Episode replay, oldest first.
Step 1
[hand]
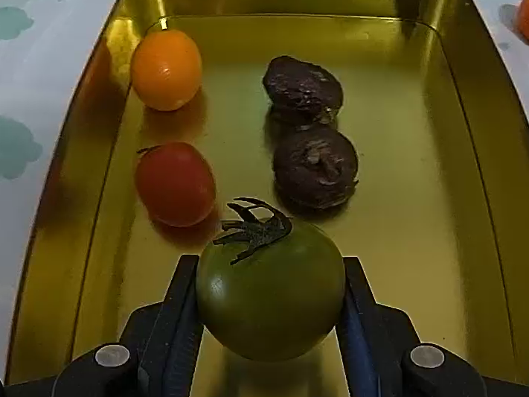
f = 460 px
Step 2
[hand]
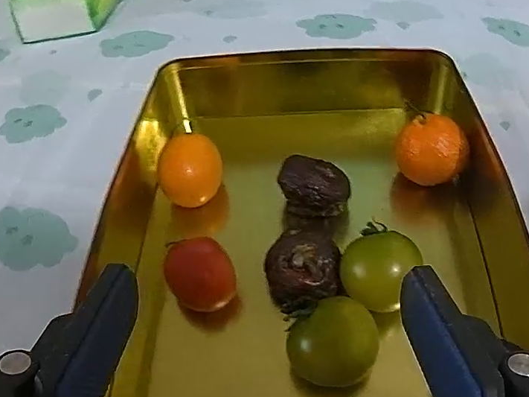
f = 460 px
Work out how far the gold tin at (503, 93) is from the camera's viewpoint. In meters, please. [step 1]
0.173 m

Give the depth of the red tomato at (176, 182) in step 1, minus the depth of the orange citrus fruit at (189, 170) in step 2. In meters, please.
-0.058 m

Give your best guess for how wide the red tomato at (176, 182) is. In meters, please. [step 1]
0.030 m

